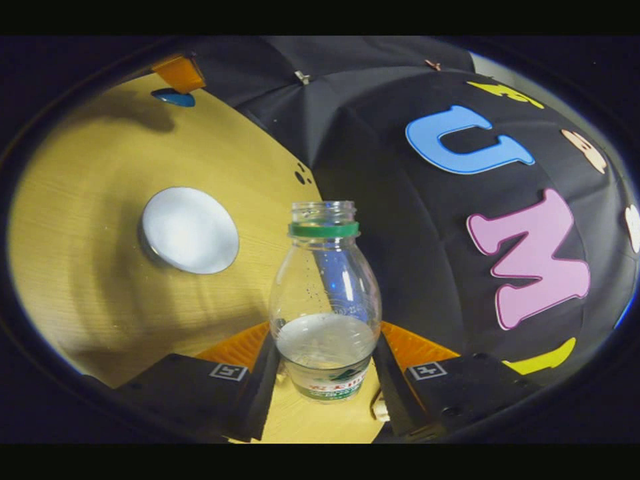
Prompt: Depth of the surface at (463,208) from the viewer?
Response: about 463 mm

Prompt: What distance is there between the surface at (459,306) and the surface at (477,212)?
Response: about 263 mm

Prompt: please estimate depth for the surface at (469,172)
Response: about 463 mm

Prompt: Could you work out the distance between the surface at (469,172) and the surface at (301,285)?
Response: about 595 mm

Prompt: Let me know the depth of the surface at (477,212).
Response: about 438 mm

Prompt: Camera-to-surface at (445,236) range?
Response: about 479 mm

